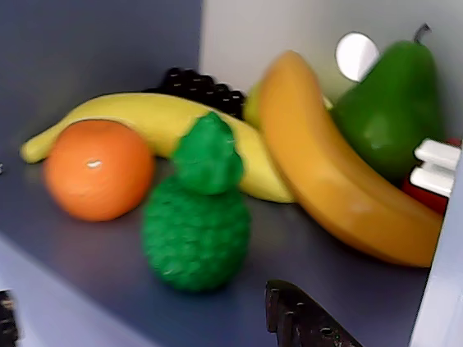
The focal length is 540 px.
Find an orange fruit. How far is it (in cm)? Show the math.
Location: (98, 167)
Endpoints: (53, 146), (144, 195)
Span in pixels = sqrt((144 - 53)^2 + (195 - 146)^2) = 103 px
True span ≈ 5.1 cm
Depth = focal length * true span / span in pixels = 540 * 5.1 / 103 = 26.7 cm
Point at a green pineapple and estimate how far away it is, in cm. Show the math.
Location: (195, 230)
Endpoints: (196, 121), (196, 290)
Span in pixels = 290 - 121 = 169 px
True span ≈ 6.5 cm
Depth = focal length * true span / span in pixels = 540 * 6.5 / 169 = 20.8 cm
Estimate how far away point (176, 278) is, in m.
0.206
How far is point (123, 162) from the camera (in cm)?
25.7
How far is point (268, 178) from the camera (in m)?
0.283
